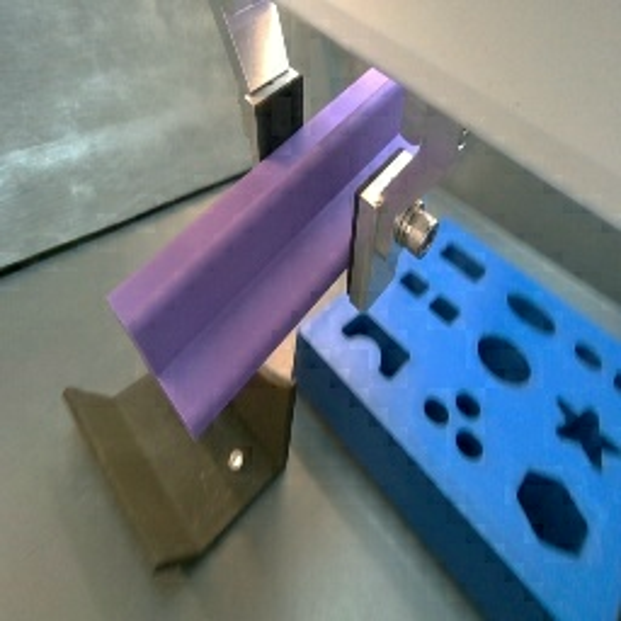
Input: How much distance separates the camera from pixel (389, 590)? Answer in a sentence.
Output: Pixel (389, 590) sits 0.245m from the camera.
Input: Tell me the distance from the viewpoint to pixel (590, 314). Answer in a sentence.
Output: The camera's distance to pixel (590, 314) comes out to 0.440m.
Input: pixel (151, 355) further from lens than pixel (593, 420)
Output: No.
